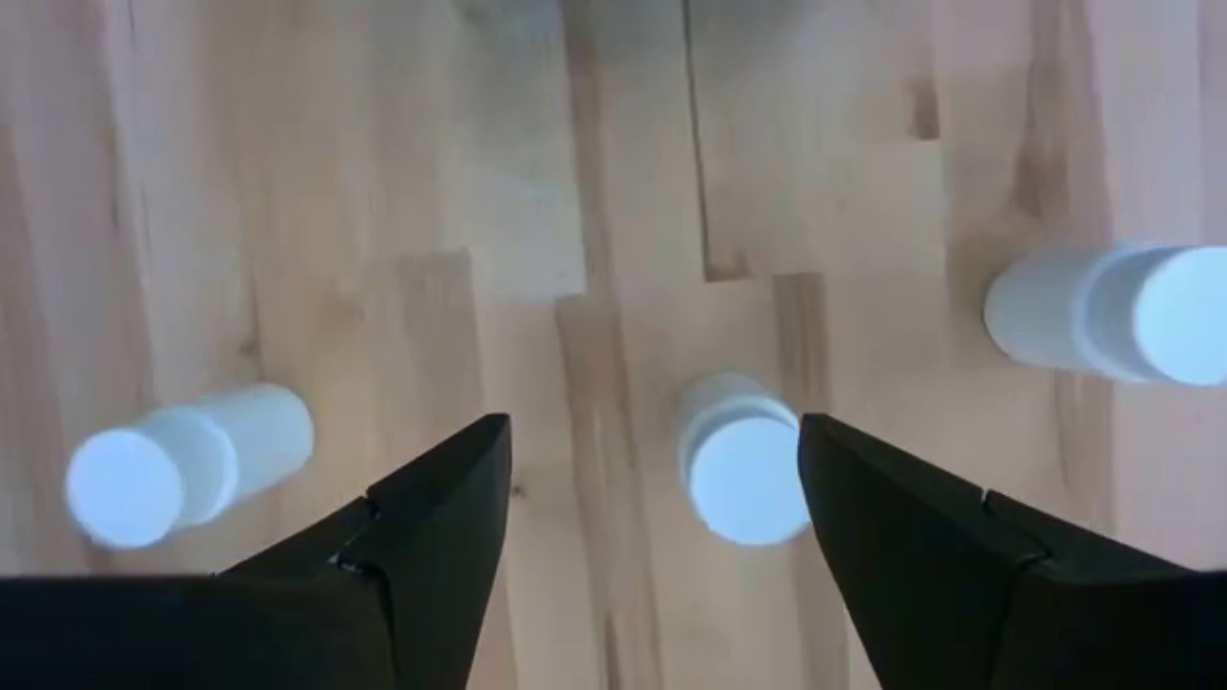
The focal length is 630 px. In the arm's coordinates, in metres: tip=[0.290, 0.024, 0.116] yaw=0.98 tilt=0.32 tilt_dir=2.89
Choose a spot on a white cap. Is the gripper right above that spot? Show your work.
White cap: pixel (739, 424)
Where the gripper would land: (674, 372)
Offset right in the image ≈ 0.017 m
Offset up in the image ≈ -0.005 m
Image right, in the arm's axes = (cos(yaw), sin(yaw)) = (cos(0.98), sin(0.98)) = (0.557, 0.830)
Image up, in the arm's axes = (-sin(yaw), cos(yaw)) = (-0.830, 0.557)
Move = offset right × image right + offset up × image up = 0.017 × (0.557, 0.830) + (-0.005) × (-0.830, 0.557) = (0.014, 0.011) m
Target = tip + move = (0.290, 0.024) + (0.014, 0.011) = (0.304, 0.035) m
Length of the move = √(0.014² + 0.011²) = 0.018 m
Lined up (within 0.02 m)? 0.018 < 0.02, so yes
